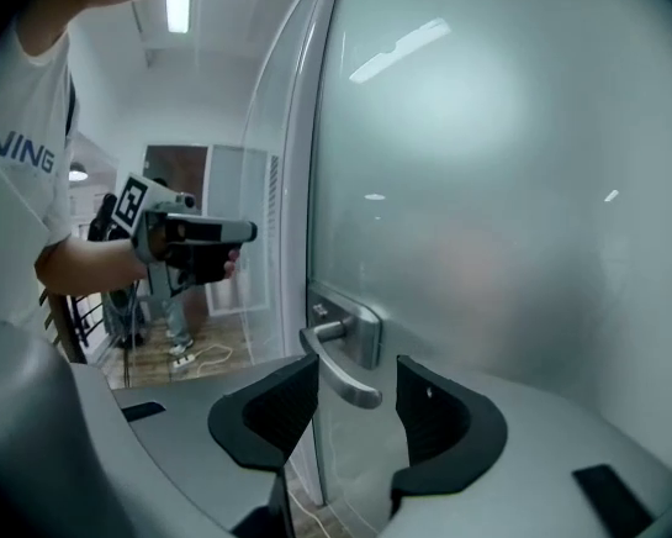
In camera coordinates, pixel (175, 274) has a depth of 20 cm.
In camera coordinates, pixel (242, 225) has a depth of 20 cm.
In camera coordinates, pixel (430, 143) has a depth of 13 cm.
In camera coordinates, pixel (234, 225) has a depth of 20 cm.
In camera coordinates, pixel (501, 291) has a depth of 10 cm.
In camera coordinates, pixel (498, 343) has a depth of 10 cm.
